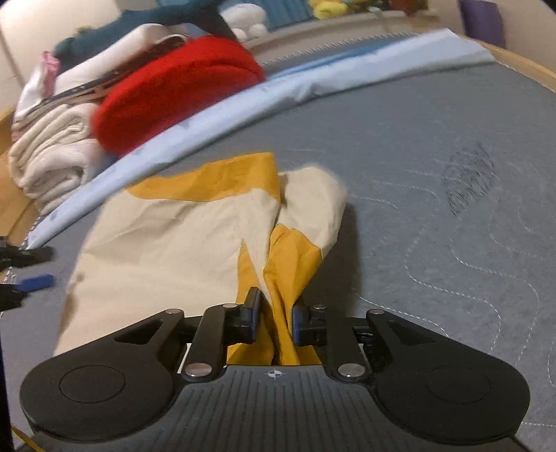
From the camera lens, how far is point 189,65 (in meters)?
0.587

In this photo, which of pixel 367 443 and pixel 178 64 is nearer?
pixel 367 443

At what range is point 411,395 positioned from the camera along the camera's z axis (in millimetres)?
43

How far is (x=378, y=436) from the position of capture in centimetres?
3.4

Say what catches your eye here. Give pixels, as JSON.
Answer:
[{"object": "cream-and-yellow garment", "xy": [181, 236]}]

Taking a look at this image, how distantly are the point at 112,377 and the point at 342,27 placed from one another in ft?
4.592

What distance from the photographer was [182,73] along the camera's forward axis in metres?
0.596

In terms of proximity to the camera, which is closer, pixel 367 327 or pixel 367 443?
pixel 367 443

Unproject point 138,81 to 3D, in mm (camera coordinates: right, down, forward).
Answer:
(-390, -421, 579)

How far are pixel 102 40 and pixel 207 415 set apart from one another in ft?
3.949

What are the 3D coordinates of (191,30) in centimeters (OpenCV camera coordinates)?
(-28.9, -68.8, 67.3)

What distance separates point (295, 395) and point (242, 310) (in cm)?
5.6

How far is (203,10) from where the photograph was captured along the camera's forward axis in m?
0.623

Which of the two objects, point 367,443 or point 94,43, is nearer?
point 367,443

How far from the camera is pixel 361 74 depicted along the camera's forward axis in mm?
510

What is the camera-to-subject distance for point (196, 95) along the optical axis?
0.662 meters

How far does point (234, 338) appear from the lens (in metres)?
0.092
